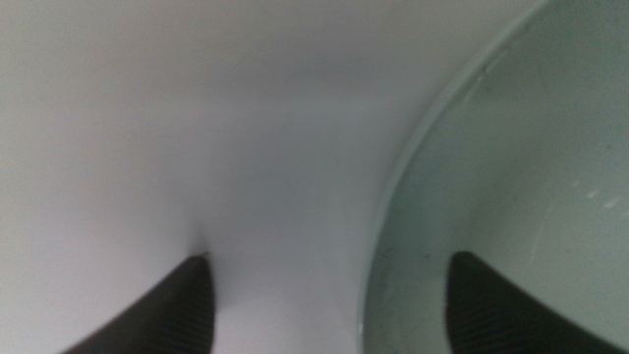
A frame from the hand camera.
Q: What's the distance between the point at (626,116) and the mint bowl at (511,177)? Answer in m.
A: I get 0.034 m.
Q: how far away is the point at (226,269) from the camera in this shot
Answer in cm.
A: 11.4 cm, roughly.
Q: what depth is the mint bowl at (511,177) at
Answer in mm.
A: Approximately 117 mm.
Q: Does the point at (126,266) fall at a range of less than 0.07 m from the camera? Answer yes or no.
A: No.
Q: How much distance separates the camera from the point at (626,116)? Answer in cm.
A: I'd estimate 11.6 cm.
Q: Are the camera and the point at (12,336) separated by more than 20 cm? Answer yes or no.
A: No.
